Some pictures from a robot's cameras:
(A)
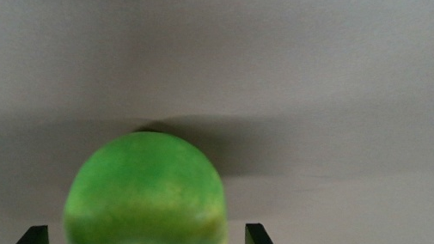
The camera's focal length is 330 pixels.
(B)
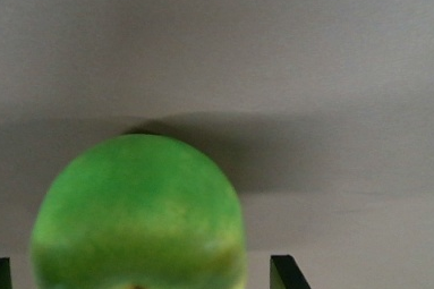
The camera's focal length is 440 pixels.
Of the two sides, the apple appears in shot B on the left.
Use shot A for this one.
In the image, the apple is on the left.
